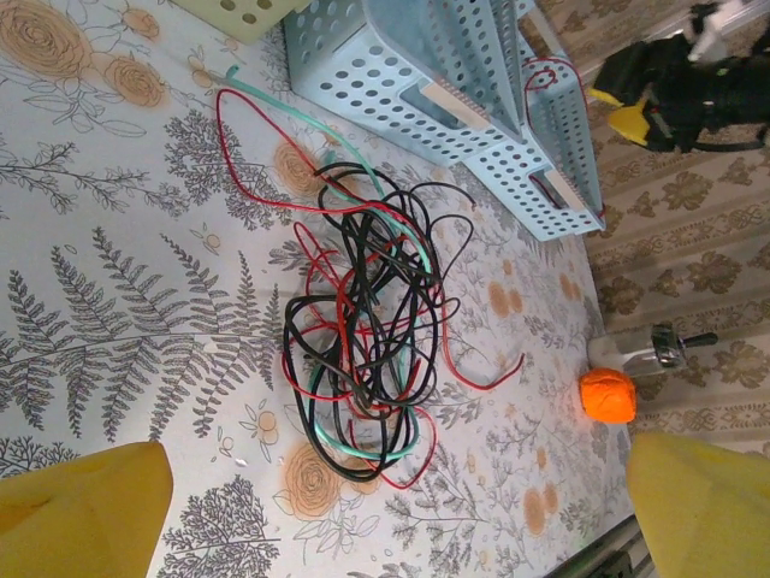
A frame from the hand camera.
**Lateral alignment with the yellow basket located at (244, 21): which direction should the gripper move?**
left

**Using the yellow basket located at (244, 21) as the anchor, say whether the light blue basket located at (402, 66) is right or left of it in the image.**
right

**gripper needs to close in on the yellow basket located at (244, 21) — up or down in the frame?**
up

